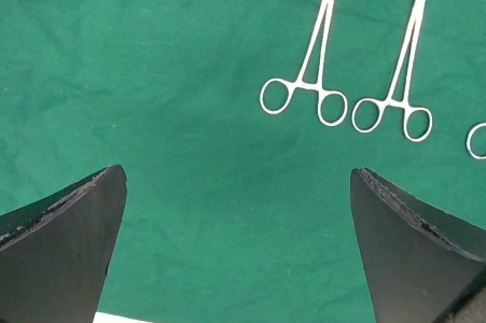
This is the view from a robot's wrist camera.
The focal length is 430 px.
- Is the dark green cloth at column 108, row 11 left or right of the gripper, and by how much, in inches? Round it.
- left 4 in
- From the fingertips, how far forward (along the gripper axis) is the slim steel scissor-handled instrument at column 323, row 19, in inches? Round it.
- ~7 in
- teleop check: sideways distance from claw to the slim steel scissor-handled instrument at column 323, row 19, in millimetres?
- right 56 mm
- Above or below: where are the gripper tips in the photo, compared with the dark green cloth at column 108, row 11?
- below
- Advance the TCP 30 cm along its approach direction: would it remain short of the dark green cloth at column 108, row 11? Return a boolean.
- false
